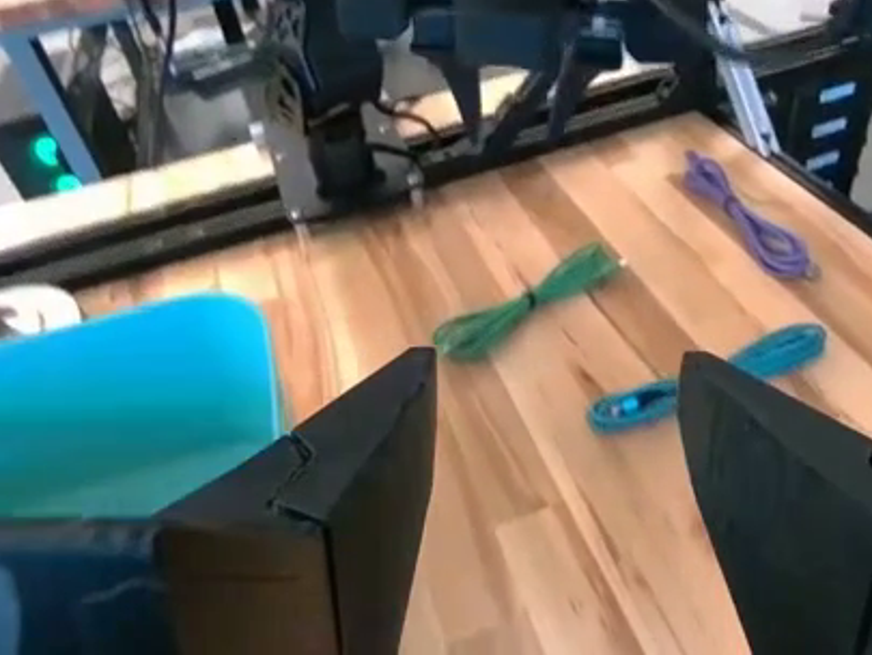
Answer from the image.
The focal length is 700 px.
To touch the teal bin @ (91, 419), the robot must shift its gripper 0.248 m to the left, 0.161 m down and 0.252 m forward.
